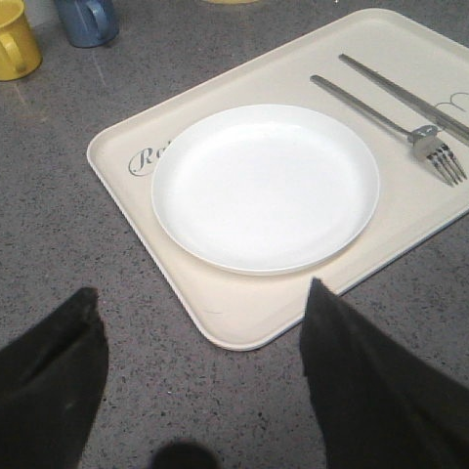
Prompt: The plate less wide than 10 cm?
Response: No

